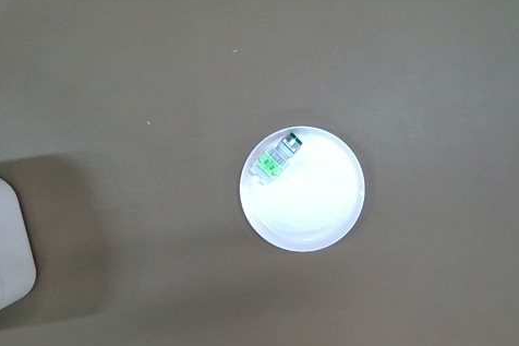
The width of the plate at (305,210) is 18.5 cm.
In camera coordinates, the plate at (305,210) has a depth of 64.2 cm.
